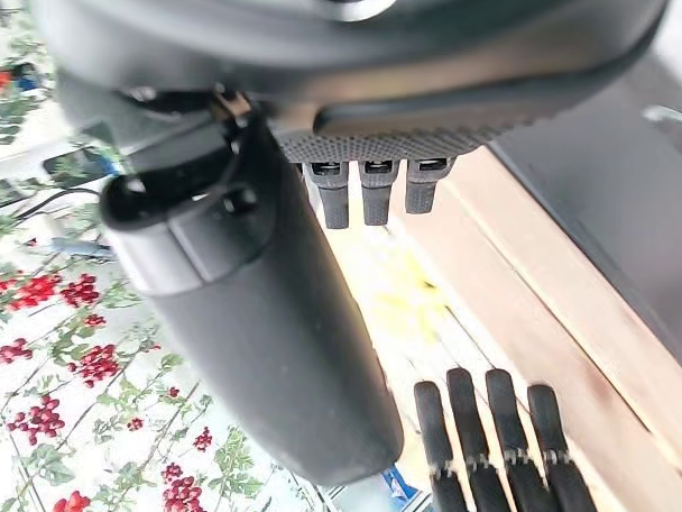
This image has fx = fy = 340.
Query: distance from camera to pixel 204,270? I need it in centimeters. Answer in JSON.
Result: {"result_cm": 5.3}
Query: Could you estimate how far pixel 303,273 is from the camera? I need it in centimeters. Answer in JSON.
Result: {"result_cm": 6.3}
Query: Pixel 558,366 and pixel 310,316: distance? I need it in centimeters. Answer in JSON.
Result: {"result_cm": 25.7}
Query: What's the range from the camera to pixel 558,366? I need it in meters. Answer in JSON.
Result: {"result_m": 0.249}
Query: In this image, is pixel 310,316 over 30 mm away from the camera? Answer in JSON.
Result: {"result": true}
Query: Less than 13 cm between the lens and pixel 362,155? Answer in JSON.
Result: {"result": true}
